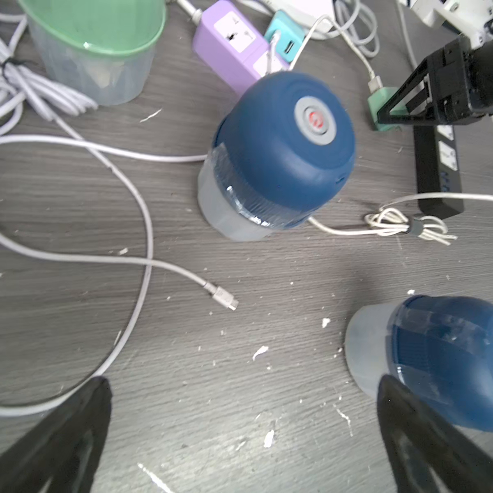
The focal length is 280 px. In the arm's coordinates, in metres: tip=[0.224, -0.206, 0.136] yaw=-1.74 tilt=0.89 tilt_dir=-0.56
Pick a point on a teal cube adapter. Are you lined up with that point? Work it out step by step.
Teal cube adapter: pixel (283, 24)
Spot straight below the gripper: (164, 365)
Gap right in the image: about 0.089 m
Gap up in the image: about 0.316 m
Image right, in the arm's axes = (cos(yaw), sin(yaw)) = (cos(-1.74), sin(-1.74)) = (-0.168, -0.986)
Image up, in the arm's axes = (-sin(yaw), cos(yaw)) = (0.986, -0.168)
Move = gap right * image right + gap up * image up = 0.089 * (-0.168, -0.986) + 0.316 * (0.986, -0.168) = (0.297, -0.141) m
Target = tip + move = (0.224, -0.206) + (0.297, -0.141) = (0.521, -0.347) m
Length of the move = sqrt(0.297^2 + (-0.141)^2) = 0.329 m
Lined up (within 0.02 m)? 0.329 >= 0.02, so no
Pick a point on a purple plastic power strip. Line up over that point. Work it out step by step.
Purple plastic power strip: pixel (231, 45)
Spot straight below the gripper: (164, 365)
Gap right in the image: about 0.032 m
Gap up in the image: about 0.264 m
Image right, in the arm's axes = (cos(yaw), sin(yaw)) = (cos(-1.74), sin(-1.74)) = (-0.168, -0.986)
Image up, in the arm's axes = (-sin(yaw), cos(yaw)) = (0.986, -0.168)
Move = gap right * image right + gap up * image up = 0.032 * (-0.168, -0.986) + 0.264 * (0.986, -0.168) = (0.255, -0.076) m
Target = tip + move = (0.224, -0.206) + (0.255, -0.076) = (0.479, -0.282) m
Length of the move = sqrt(0.255^2 + (-0.076)^2) = 0.266 m
Lined up to begin with (within 0.02 m)? 0.266 >= 0.02, so no
